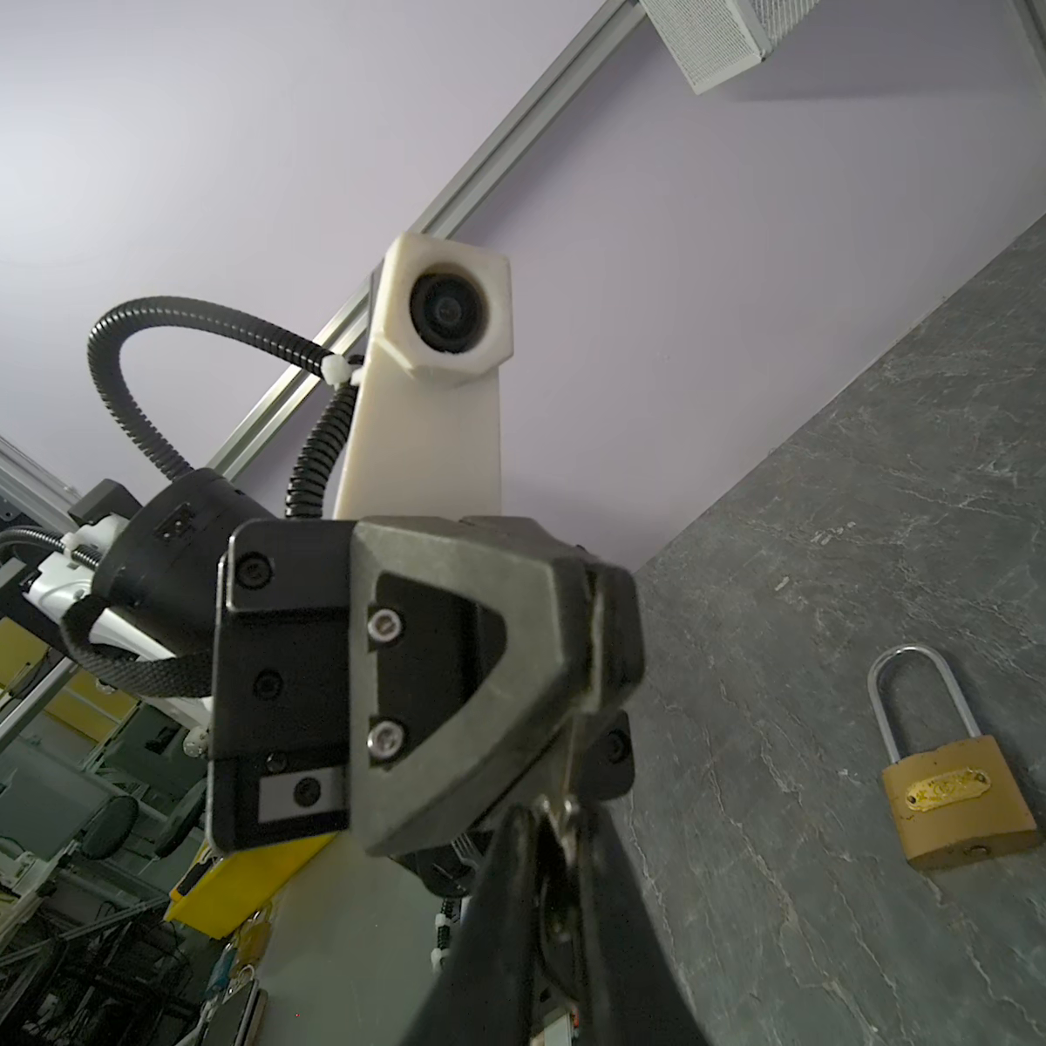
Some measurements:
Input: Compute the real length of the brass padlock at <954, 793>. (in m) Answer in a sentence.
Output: From one end to the other, the brass padlock at <954, 793> is roughly 0.119 metres.
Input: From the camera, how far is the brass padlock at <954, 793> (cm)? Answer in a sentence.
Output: From the viewpoint of this photo, the brass padlock at <954, 793> is 27.8 centimetres away.
